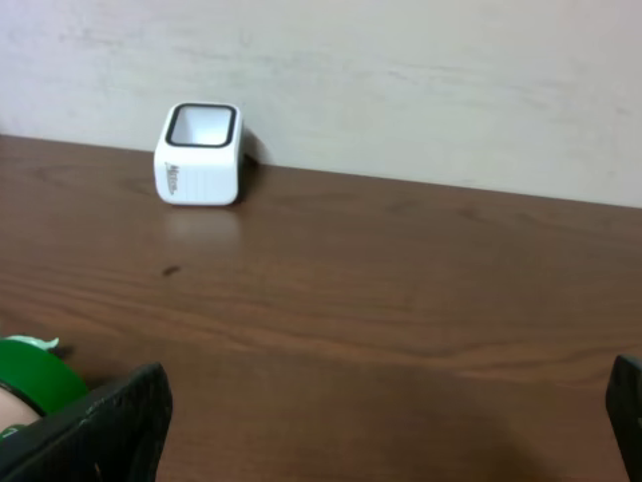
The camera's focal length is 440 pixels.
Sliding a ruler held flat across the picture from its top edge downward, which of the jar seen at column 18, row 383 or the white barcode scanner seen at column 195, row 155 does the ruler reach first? the white barcode scanner
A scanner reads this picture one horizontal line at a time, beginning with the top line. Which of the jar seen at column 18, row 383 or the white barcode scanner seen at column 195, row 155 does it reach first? the white barcode scanner
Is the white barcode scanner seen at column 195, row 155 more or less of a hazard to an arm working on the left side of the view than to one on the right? more
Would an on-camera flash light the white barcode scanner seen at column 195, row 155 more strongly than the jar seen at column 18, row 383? no
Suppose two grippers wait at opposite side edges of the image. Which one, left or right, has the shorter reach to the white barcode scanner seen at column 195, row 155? left
